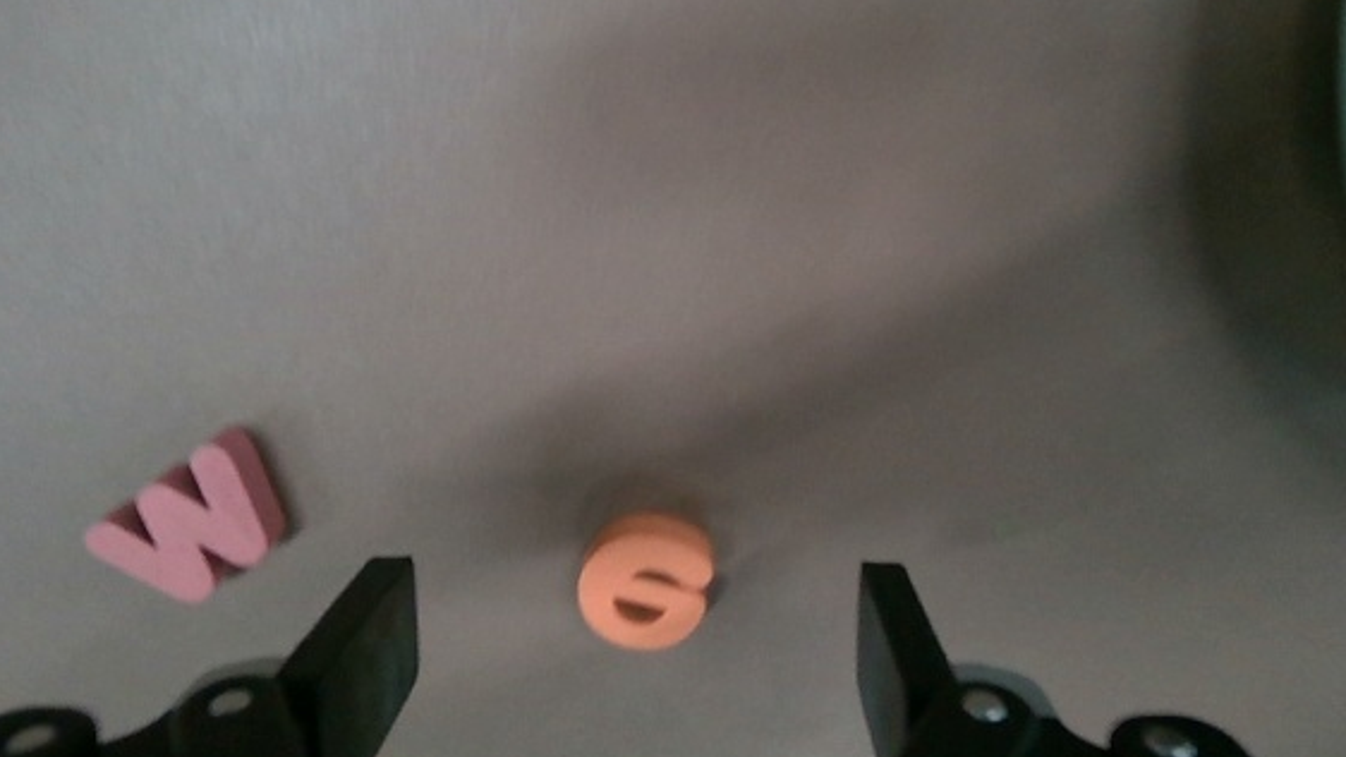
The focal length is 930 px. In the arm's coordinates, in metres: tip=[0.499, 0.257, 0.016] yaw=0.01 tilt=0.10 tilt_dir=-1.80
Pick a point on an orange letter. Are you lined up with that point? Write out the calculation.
Orange letter: pixel (647, 583)
Going straight down, the gripper lands at: (650, 550)
Gap right in the image ≈ -0.001 m
Gap up in the image ≈ -0.008 m
Image right, in the arm's axes = (cos(yaw), sin(yaw)) = (cos(0.01), sin(0.01)) = (1.000, 0.010)
Image up, in the arm's axes = (-sin(yaw), cos(yaw)) = (-0.010, 1.000)
Move = gap right × image right + gap up × image up = -0.001 × (1.000, 0.010) + (-0.008) × (-0.010, 1.000) = (-0.001, -0.008) m
Goal = tip + move = (0.499, 0.257) + (-0.001, -0.008) = (0.498, 0.249) m
Length of the move = √((-0.001)² + (-0.008)²) = 0.008 m
Lined up (within 0.02 m)? 0.008 < 0.02, so yes
